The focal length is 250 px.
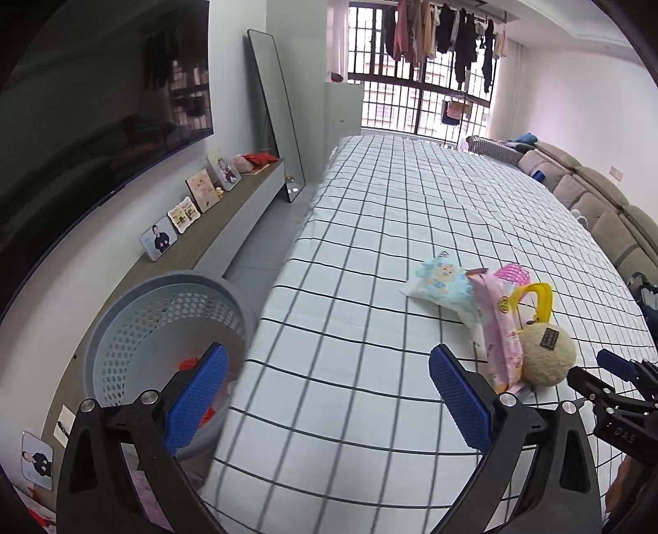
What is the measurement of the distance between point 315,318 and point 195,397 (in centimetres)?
17.3

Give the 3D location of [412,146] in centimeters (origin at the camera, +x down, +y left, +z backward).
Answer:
(-47.7, -30.7, -81.1)

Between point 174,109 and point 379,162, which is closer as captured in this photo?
point 379,162

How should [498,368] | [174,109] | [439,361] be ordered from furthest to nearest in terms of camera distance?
1. [174,109]
2. [498,368]
3. [439,361]

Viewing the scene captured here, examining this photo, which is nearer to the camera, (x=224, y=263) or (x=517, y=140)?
(x=224, y=263)

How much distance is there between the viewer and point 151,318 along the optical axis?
1.077 feet

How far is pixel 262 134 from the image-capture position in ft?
6.057

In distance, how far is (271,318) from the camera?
241 mm

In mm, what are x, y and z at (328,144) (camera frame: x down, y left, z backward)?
(-1199, 8, -2094)

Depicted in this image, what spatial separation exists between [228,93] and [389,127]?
115.63 inches

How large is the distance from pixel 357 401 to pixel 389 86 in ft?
13.548

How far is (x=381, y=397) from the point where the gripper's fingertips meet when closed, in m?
0.096

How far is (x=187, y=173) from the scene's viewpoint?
1061 mm

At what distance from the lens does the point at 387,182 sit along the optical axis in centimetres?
51.2

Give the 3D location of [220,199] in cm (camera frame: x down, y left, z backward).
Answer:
(-40.3, 58.0, -120.9)

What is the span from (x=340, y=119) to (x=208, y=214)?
5.018 ft

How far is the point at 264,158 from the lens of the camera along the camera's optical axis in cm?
152.1

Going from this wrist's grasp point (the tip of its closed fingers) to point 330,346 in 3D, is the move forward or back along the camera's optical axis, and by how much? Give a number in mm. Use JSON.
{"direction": "forward", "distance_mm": 92}

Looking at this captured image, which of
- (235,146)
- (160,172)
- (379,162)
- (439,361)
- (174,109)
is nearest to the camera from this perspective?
(439,361)

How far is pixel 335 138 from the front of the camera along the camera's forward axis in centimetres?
205.8

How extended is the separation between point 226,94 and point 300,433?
174.5 cm

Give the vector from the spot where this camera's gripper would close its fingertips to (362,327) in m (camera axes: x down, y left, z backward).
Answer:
(0.016, -0.032, -0.108)

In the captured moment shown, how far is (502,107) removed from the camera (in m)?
2.465

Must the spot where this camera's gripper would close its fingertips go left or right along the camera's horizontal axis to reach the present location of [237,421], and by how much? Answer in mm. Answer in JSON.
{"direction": "left", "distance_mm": 72}

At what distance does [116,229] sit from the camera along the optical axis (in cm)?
68.8

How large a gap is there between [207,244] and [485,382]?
1021 mm
